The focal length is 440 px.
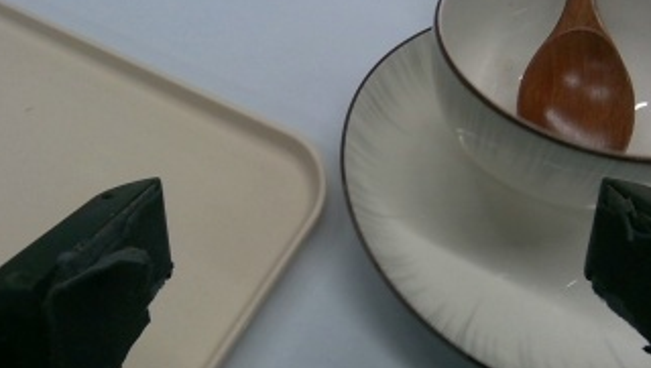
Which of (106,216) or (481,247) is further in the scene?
(481,247)

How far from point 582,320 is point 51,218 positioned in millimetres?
230

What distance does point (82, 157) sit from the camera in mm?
227

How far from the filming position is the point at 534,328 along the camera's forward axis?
0.158 meters

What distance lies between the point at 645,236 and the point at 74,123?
0.255m

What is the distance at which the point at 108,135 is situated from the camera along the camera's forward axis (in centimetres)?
23.3

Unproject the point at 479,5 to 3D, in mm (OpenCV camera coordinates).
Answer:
(65, -76, 182)

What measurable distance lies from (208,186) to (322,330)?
86 mm

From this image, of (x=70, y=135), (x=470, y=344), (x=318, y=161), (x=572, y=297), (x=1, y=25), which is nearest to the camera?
(x=470, y=344)

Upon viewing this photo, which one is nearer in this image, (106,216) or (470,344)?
(106,216)

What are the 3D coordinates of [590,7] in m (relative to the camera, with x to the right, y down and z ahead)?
(0.108, -0.072, 0.174)

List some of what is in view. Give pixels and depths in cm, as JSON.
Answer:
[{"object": "saucer", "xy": [438, 271], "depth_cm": 17.5}]

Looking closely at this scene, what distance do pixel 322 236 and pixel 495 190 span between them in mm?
79

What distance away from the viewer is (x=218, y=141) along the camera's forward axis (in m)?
0.225

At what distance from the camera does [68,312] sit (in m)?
0.062

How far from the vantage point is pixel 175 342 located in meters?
0.175

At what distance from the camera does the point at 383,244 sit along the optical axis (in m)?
0.168

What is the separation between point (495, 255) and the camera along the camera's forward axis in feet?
0.587
